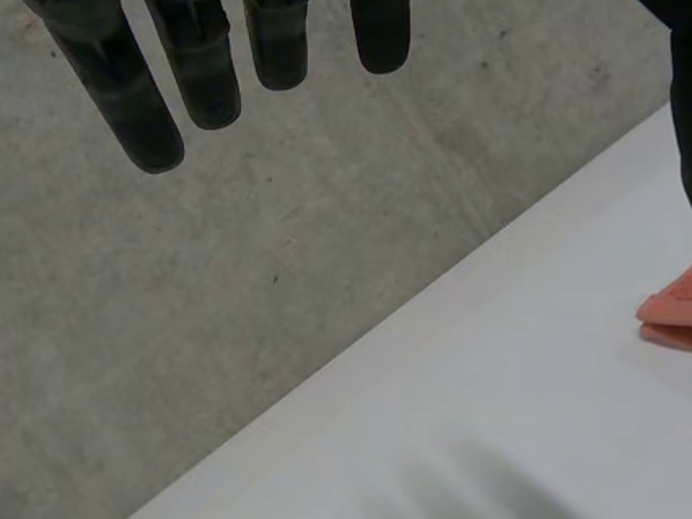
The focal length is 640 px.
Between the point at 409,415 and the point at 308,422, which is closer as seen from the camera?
the point at 409,415

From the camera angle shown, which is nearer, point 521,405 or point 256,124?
point 521,405

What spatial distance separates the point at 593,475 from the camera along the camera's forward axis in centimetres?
23.9

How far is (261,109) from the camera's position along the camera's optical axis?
636mm

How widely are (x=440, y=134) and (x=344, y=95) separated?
0.106 meters

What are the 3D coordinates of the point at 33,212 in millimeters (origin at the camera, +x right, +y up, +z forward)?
(-278, 41, 600)

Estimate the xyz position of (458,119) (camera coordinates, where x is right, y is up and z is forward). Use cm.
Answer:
(11.8, 14.6, 67.5)

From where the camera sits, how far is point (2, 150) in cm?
59.4

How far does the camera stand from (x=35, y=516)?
1.989 ft

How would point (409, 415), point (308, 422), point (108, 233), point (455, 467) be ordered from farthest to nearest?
point (108, 233) > point (308, 422) > point (409, 415) > point (455, 467)

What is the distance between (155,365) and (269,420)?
123 mm

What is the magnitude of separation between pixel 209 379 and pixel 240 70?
0.978ft

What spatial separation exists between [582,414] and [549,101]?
0.492 metres

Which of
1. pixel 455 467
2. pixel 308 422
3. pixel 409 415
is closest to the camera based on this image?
pixel 455 467

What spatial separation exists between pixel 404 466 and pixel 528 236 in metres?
0.316

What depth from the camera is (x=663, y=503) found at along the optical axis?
0.667ft

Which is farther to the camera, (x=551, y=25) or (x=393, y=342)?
(x=551, y=25)

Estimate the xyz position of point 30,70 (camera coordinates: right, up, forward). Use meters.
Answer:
(-0.274, 0.164, 0.596)

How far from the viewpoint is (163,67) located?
2.016ft

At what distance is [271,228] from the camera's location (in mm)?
640

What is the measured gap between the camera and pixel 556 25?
2.272 feet

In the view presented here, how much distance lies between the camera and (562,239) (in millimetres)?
521

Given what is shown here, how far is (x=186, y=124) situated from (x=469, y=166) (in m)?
0.286
